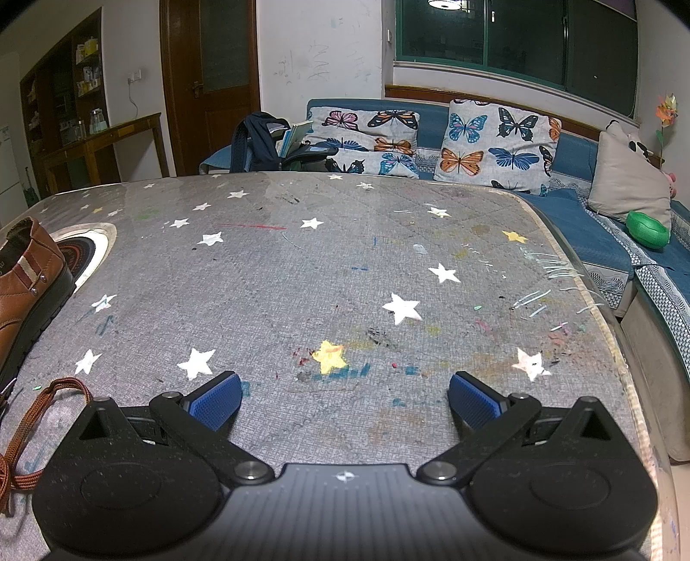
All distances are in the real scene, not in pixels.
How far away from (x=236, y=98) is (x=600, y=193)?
2.432m

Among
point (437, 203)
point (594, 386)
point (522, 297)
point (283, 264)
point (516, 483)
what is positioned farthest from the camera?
point (437, 203)

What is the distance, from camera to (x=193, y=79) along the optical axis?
1841 mm

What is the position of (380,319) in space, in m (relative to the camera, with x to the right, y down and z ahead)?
(0.021, 0.012, 0.192)

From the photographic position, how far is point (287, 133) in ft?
3.611

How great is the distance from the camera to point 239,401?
139 mm

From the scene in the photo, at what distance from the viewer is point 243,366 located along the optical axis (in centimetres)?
16.4

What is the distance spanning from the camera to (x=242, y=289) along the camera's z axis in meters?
0.218

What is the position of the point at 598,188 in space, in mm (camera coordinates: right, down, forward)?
(1298, -568, 1180)

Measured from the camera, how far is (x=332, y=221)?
303 millimetres

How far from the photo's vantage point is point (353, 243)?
26.7 centimetres

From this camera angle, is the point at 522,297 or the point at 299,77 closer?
the point at 522,297

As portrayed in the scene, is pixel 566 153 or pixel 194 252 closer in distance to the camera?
pixel 194 252

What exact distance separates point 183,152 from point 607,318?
8.674 feet

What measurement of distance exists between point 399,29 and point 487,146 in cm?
128.7

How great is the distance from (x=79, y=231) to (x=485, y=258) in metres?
0.526

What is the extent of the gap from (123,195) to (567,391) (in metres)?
0.632

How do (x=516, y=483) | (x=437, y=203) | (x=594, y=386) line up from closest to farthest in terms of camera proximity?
(x=516, y=483) < (x=594, y=386) < (x=437, y=203)

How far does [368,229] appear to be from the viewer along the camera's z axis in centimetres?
28.6

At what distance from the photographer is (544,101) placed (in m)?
1.629

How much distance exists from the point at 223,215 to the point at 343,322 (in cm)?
21.6

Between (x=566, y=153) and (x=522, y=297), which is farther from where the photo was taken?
(x=566, y=153)

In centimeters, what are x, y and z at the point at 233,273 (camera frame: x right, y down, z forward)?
(-8.5, -2.0, 23.4)
